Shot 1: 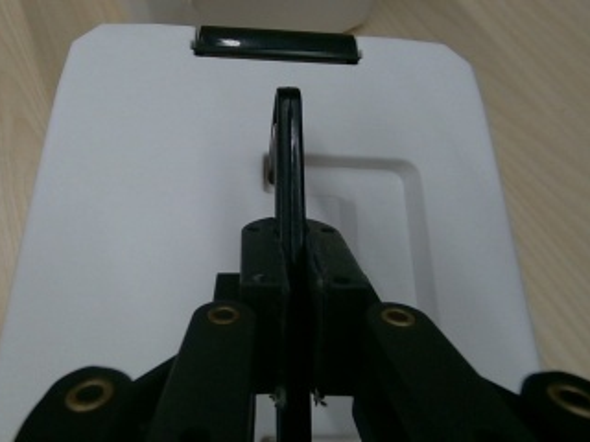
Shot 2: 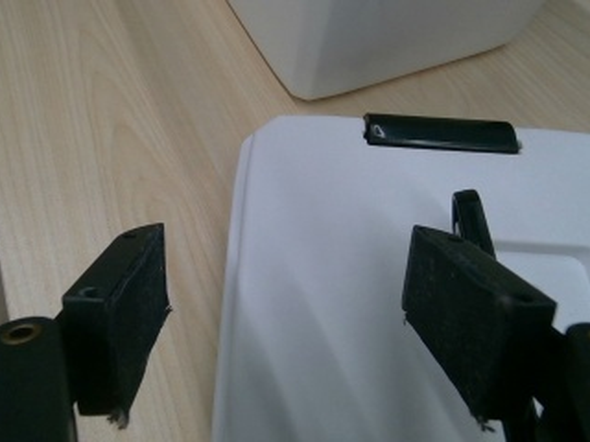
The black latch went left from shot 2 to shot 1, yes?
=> yes
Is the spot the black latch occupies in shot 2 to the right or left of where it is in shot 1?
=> right
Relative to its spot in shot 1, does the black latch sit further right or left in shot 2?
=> right
